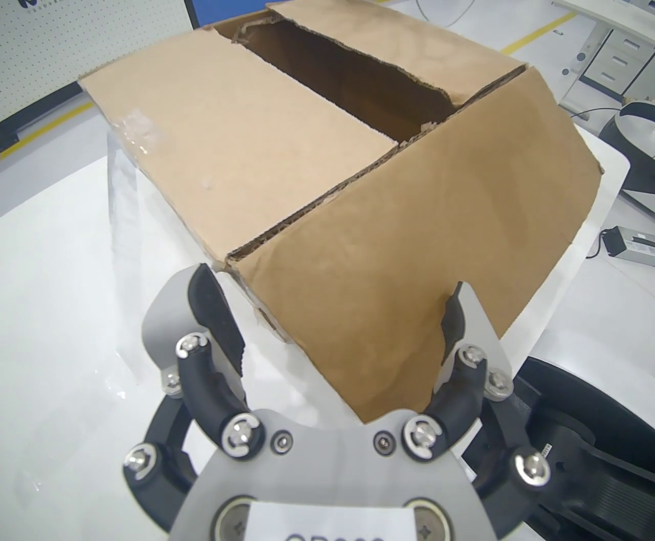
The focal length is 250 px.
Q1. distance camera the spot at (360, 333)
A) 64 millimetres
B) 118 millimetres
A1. B) 118 millimetres

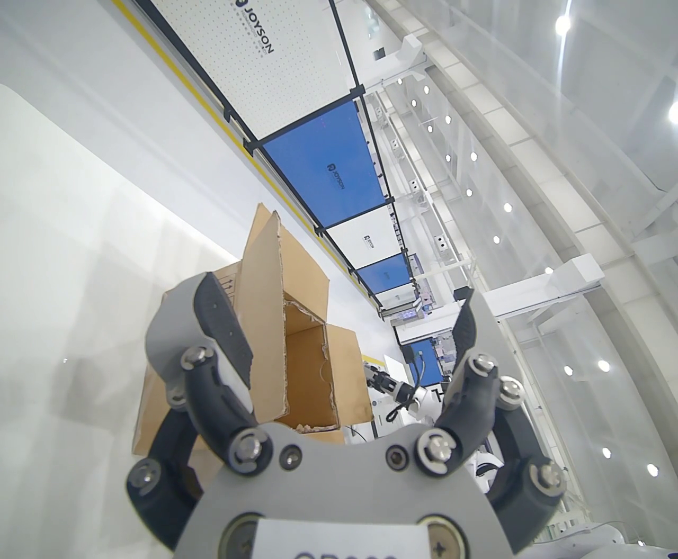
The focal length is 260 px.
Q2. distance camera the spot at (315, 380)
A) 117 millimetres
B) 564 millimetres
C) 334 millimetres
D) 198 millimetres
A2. B) 564 millimetres

